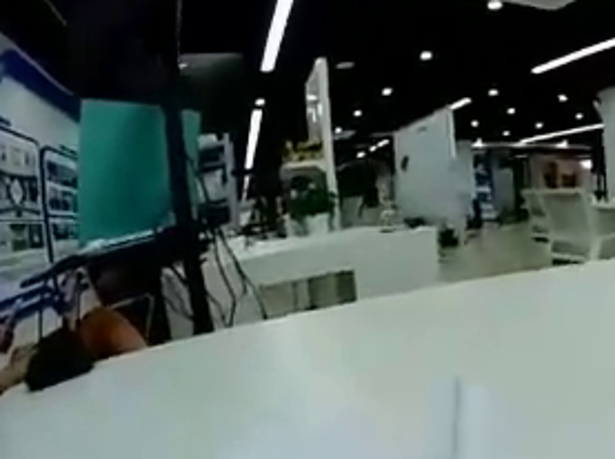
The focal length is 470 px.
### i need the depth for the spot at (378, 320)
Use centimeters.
47 centimeters

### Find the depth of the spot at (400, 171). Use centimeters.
301 centimeters

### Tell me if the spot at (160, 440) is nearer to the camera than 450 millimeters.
Yes

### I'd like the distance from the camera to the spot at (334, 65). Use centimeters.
512 centimeters

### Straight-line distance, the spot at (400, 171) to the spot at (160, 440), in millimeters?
2868 millimeters

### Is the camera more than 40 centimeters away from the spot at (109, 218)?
Yes

